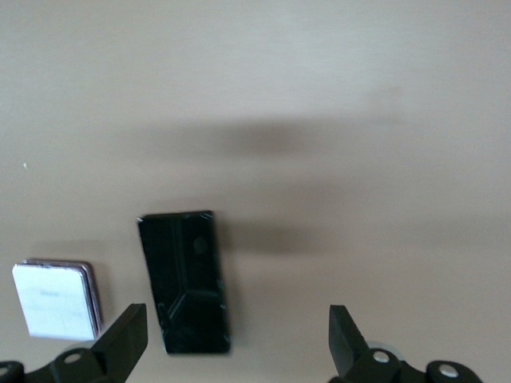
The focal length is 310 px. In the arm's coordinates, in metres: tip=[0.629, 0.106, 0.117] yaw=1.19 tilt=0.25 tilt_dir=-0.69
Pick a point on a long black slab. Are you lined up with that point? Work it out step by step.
Long black slab: pixel (184, 279)
Where the gripper would land: (257, 218)
Gap right in the image ≈ -0.071 m
Gap up in the image ≈ -0.061 m
Image right, in the arm's axes = (cos(yaw), sin(yaw)) = (cos(1.19), sin(1.19)) = (0.372, 0.928)
Image up, in the arm's axes = (-sin(yaw), cos(yaw)) = (-0.928, 0.372)
Move = gap right * image right + gap up * image up = -0.071 * (0.372, 0.928) + (-0.061) * (-0.928, 0.372) = (0.030, -0.089) m
Goal = tip + move = (0.629, 0.106) + (0.030, -0.089) = (0.659, 0.017) m
Distance to move = sqrt(0.030^2 + (-0.089)^2) = 0.094 m
Lined up (within 0.02 m)? 0.094 >= 0.02, so no
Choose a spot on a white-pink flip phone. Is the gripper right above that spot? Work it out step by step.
White-pink flip phone: pixel (54, 299)
Where the gripper would land: (257, 218)
Gap right in the image ≈ -0.215 m
Gap up in the image ≈ -0.092 m
Image right, in the arm's axes = (cos(yaw), sin(yaw)) = (cos(1.19), sin(1.19)) = (0.372, 0.928)
Image up, in the arm's axes = (-sin(yaw), cos(yaw)) = (-0.928, 0.372)
Move = gap right * image right + gap up * image up = -0.215 * (0.372, 0.928) + (-0.092) * (-0.928, 0.372) = (0.005, -0.234) m
Goal = tip + move = (0.629, 0.106) + (0.005, -0.234) = (0.634, -0.128) m
Distance to move = sqrt(0.005^2 + (-0.234)^2) = 0.234 m
Lined up (within 0.02 m)? 0.234 >= 0.02, so no
